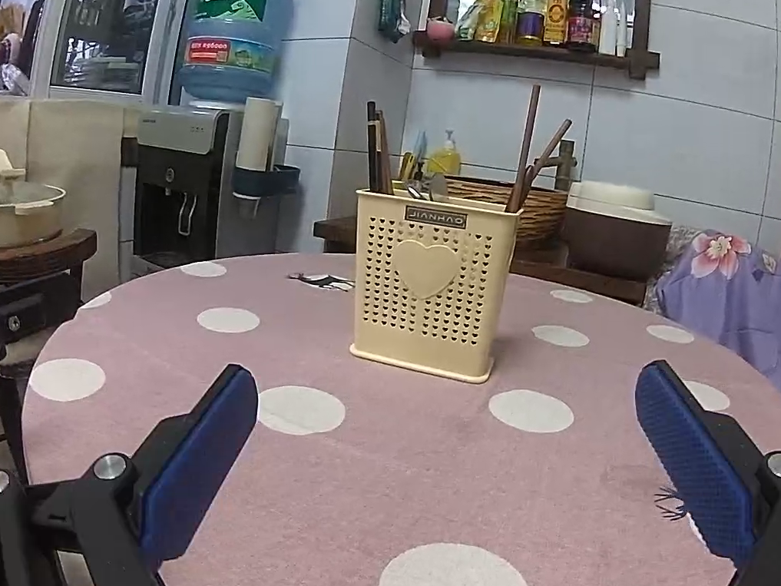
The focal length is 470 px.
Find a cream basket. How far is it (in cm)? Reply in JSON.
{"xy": [430, 264], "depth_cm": 39.9}
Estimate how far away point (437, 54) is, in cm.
147.9
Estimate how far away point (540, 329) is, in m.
0.572
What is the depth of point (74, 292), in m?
0.139
